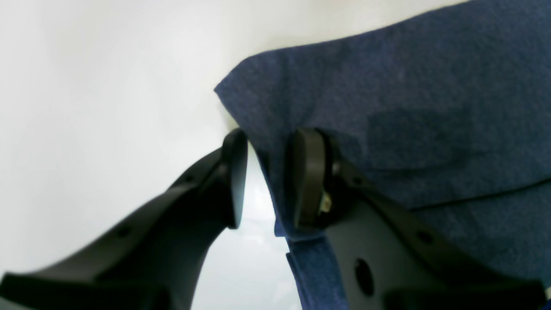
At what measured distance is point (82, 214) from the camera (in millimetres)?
183

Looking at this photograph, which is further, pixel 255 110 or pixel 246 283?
pixel 246 283

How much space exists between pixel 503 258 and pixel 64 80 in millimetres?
302

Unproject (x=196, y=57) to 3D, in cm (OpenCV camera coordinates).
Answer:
(-5.3, -6.3, 14.7)

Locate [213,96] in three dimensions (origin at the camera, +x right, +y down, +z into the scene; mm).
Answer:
(-43, -40, 151)

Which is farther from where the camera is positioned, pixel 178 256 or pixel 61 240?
pixel 61 240

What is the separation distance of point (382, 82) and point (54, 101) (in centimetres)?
22.0

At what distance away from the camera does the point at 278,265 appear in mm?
171

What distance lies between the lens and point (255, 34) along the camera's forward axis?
139mm

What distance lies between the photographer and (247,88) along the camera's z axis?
129 millimetres

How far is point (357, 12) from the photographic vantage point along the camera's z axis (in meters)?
0.130

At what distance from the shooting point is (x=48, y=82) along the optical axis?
0.163m

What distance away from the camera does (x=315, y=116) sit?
131 millimetres

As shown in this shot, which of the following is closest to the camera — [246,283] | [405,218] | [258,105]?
[405,218]

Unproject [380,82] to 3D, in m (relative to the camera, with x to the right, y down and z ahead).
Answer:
(0.054, -0.040, 0.126)

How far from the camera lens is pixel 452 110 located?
0.133 metres

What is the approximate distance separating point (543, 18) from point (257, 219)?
0.200m

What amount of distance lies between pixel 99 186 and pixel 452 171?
0.783ft

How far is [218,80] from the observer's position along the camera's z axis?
5.83 inches

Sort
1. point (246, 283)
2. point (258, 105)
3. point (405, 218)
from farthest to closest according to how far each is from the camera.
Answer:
point (246, 283) > point (258, 105) > point (405, 218)

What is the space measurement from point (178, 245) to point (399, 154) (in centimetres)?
11.7

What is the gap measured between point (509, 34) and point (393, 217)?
0.439ft

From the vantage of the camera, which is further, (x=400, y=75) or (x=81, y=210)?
(x=81, y=210)
